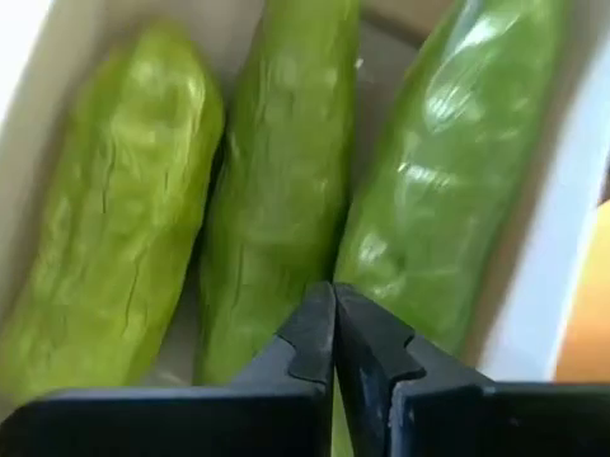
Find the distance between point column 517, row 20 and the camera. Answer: roughly 10.8 centimeters
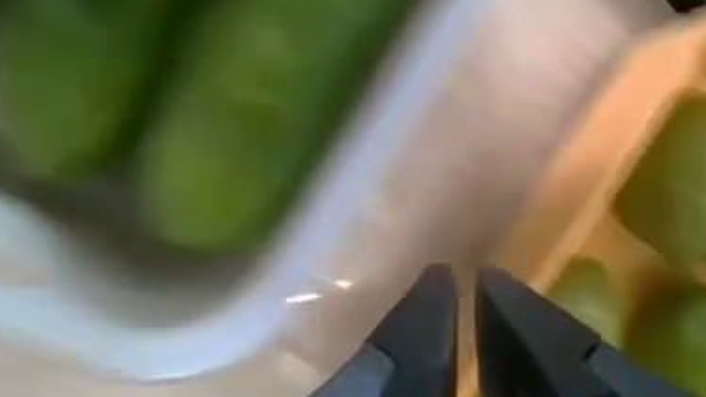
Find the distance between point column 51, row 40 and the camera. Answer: roughly 14.1 centimeters
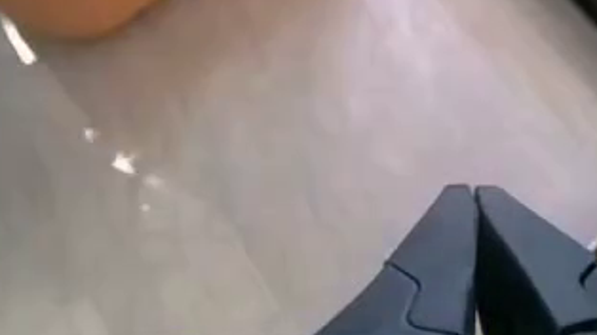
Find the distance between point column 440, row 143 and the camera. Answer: roughly 22.0 centimeters
